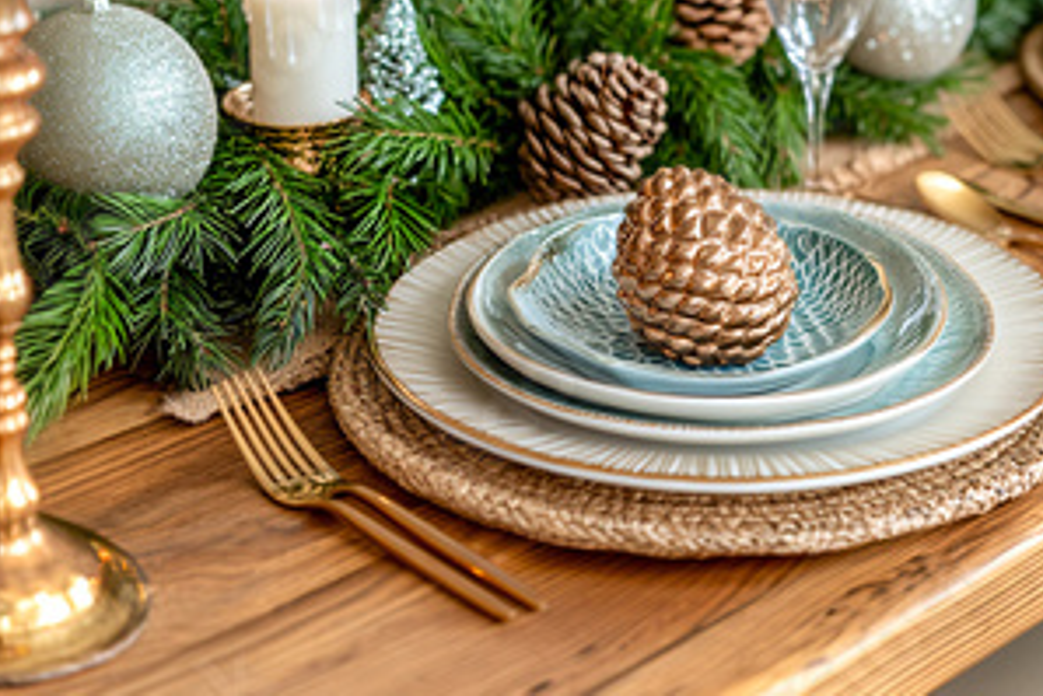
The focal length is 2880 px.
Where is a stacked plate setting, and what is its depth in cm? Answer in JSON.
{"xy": [761, 424], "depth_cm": 131.1}
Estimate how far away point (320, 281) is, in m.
1.43
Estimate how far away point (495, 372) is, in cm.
133.8
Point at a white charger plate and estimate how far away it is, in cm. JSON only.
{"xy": [736, 466], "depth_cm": 129.1}
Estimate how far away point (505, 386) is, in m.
1.32
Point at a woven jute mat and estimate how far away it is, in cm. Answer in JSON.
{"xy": [694, 515], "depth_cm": 127.7}
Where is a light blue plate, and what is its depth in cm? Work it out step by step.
Pixel: (761, 428)
Endpoints: (481, 379), (985, 365)
Span in pixels = √((985 - 481)² + (379 - 365)²) = 504 px
Actual span ≈ 23.7 cm
Depth = focal length × actual span / span in pixels = 2880 × 23.7 / 504 = 135.4 cm
